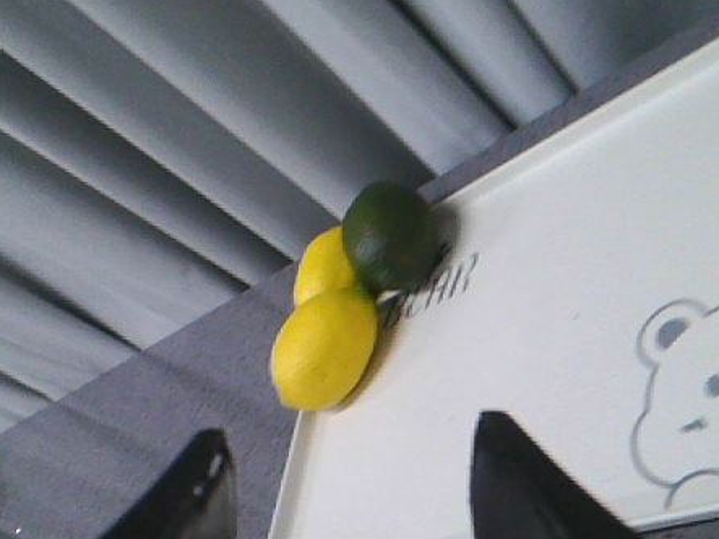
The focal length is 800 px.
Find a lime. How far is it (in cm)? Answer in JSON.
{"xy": [391, 247], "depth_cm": 51.8}
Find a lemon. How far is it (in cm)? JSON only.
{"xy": [323, 346], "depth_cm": 51.1}
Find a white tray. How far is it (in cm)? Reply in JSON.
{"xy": [601, 241], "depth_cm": 44.1}
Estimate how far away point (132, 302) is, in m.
0.834
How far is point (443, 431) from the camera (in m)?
0.450
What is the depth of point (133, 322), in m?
0.873
